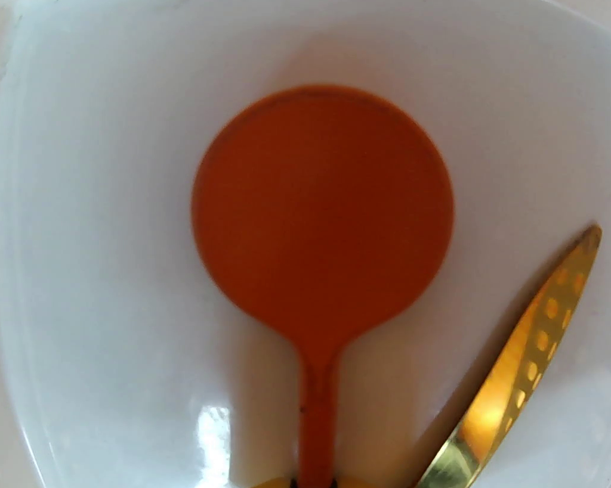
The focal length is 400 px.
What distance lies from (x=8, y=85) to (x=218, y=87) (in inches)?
2.08

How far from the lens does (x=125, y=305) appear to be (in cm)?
7.6

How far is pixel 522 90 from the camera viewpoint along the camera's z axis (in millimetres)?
64

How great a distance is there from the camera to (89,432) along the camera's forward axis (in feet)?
0.274

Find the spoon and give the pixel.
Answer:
(323, 209)

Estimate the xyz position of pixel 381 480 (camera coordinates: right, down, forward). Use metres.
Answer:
(0.018, 0.056, 0.082)

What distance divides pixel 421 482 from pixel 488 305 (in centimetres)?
4.6

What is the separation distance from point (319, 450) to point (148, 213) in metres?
0.058

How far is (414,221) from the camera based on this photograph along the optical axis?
64 millimetres

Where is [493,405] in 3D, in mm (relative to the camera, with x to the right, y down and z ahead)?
(42, 35, 76)

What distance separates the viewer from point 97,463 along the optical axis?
0.085 meters

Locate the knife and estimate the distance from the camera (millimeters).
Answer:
[527,364], 74 millimeters

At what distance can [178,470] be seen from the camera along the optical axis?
0.273 ft

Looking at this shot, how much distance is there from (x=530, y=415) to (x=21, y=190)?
0.128m

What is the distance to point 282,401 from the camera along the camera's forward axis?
7.8 centimetres

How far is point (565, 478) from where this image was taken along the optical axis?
0.079 metres
